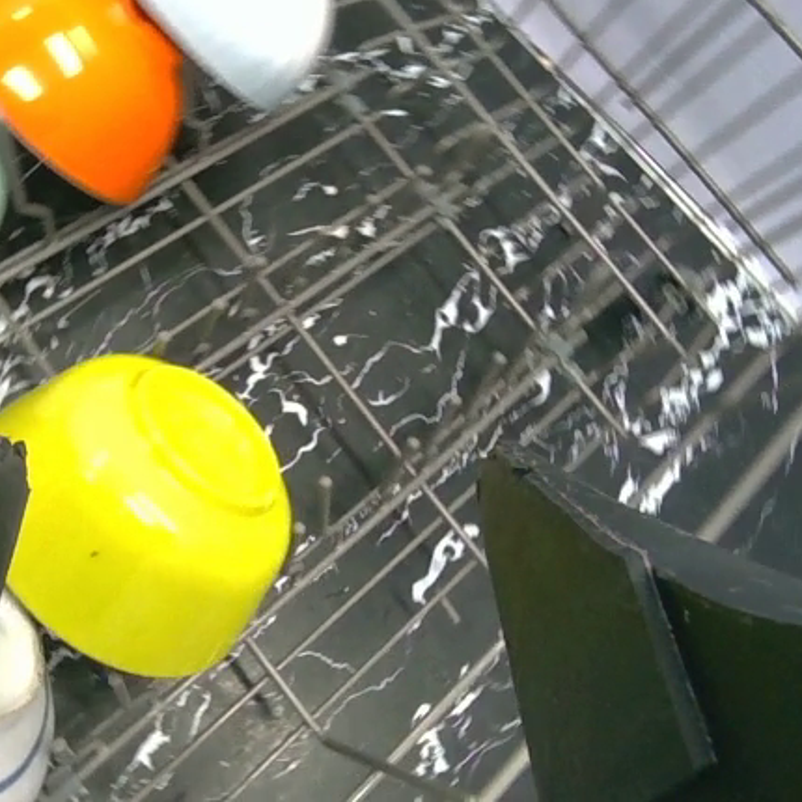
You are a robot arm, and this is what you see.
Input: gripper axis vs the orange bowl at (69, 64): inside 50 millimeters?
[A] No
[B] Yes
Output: [A] No
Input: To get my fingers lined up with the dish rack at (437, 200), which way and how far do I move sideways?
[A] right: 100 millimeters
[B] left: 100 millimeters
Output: [A] right: 100 millimeters
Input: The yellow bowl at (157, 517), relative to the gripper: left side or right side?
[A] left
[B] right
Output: [A] left
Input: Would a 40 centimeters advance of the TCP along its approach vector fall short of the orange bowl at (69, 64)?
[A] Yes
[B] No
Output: [B] No
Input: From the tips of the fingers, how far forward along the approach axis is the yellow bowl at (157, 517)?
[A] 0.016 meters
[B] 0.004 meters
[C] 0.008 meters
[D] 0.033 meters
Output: [D] 0.033 meters
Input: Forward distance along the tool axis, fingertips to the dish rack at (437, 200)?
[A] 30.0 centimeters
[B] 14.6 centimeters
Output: [A] 30.0 centimeters
